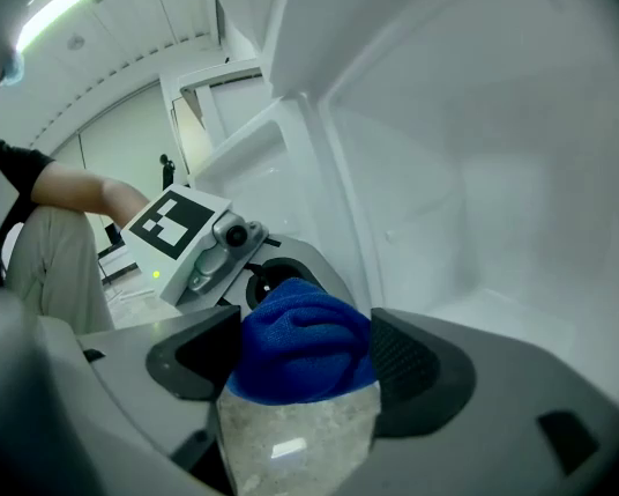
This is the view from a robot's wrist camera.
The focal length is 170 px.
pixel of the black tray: not in the image
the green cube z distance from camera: no green cube in view
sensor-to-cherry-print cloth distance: not in view
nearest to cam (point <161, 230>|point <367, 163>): point <161, 230>
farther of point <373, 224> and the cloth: point <373, 224>
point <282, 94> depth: 13.4 cm
